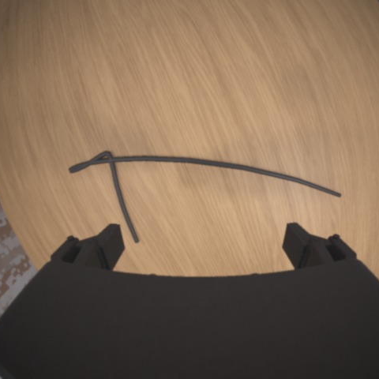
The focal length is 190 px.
The range from the camera to the spot at pixel (244, 218) is 9.4 inches.
Seen from the camera, the spot at pixel (346, 113) lies at a depth of 7.6 inches.
The spot at pixel (375, 96) lies at roughly 7.0 inches from the camera.
